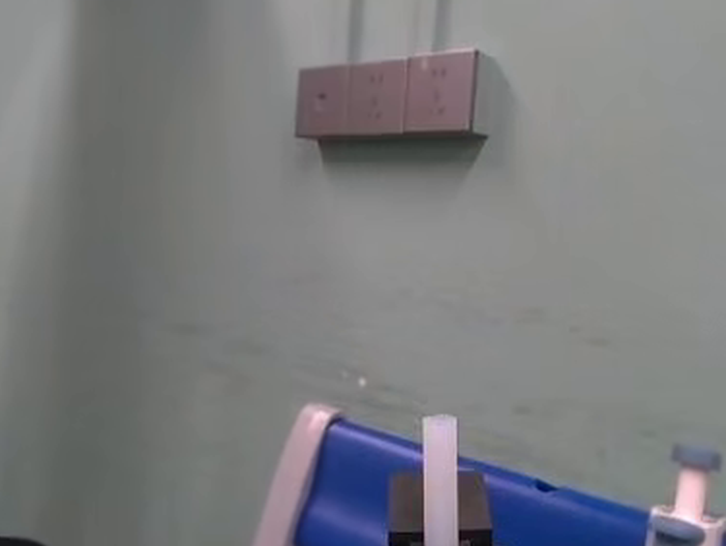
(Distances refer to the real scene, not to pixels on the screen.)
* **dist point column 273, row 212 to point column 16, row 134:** 78.9 centimeters
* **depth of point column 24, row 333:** 148.2 centimeters
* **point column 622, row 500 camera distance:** 70.3 centimeters
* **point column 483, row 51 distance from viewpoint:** 80.6 centimeters
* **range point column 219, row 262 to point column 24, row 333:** 60.4 centimeters
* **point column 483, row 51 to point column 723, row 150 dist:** 27.8 centimeters
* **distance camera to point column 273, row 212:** 102.0 centimeters
